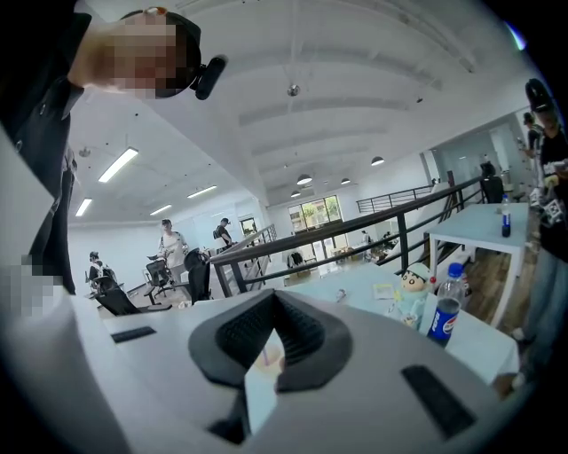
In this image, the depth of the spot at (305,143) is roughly 4.20 m.
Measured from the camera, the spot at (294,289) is 0.75 m away.
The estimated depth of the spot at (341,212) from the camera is 6.73 m.
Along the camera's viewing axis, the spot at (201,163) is 3.88 m out.
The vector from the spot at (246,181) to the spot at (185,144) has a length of 1.99 m.
